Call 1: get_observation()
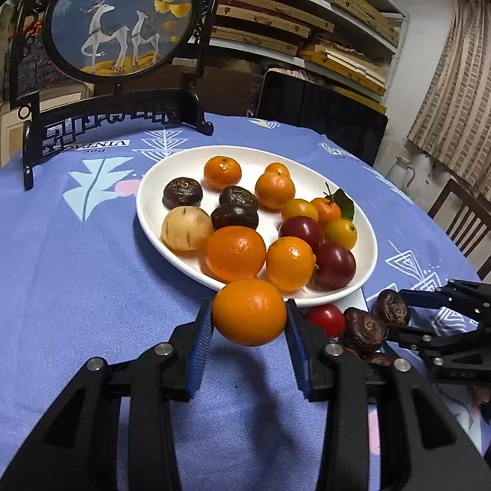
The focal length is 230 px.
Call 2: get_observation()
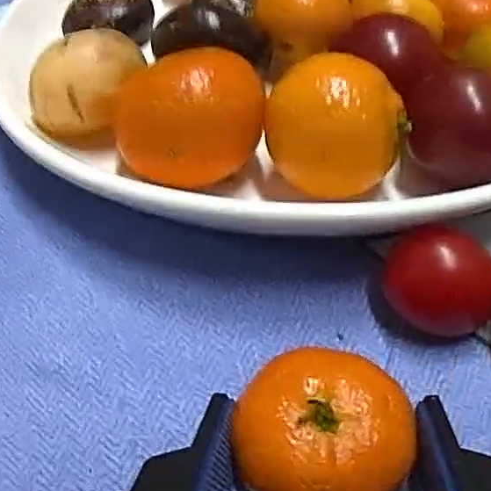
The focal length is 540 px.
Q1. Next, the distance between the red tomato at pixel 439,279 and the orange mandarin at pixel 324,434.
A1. 51 mm.

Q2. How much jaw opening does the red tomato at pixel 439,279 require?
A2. 32 mm.

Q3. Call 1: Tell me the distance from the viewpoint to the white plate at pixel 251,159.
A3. 321 mm.

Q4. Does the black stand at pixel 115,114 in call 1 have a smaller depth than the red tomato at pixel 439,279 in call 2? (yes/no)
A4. No.

